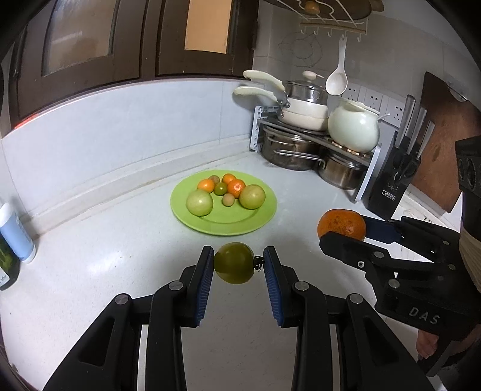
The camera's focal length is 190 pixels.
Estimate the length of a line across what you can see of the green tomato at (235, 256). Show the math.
Physical size ~ 2.9 cm
Opposite edges: (234, 284), (236, 241)
Apparent size = sqrt((236 - 234)**2 + (284 - 241)**2) = 43 px
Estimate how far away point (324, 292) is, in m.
0.24
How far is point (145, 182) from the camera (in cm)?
42.9
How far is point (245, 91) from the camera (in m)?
0.47
